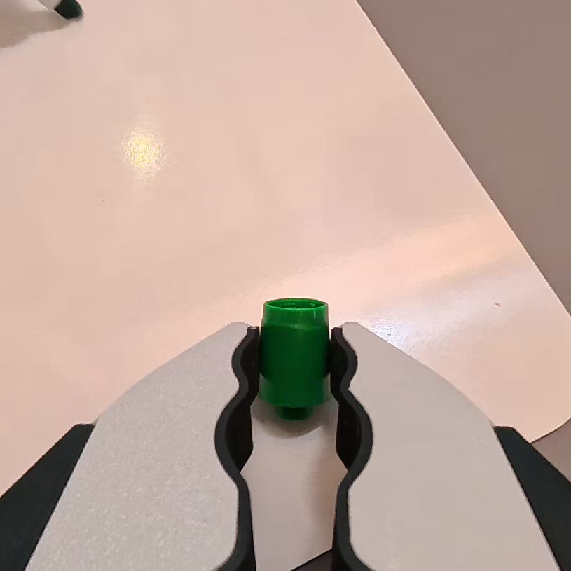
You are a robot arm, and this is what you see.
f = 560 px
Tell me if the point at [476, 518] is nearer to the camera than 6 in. Yes.
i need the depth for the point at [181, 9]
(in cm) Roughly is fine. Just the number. 20
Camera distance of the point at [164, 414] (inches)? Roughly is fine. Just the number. 4
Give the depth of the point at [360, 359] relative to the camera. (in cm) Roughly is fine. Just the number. 11
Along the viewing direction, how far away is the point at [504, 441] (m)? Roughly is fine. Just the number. 0.09
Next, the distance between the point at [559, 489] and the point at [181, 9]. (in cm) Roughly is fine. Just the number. 18
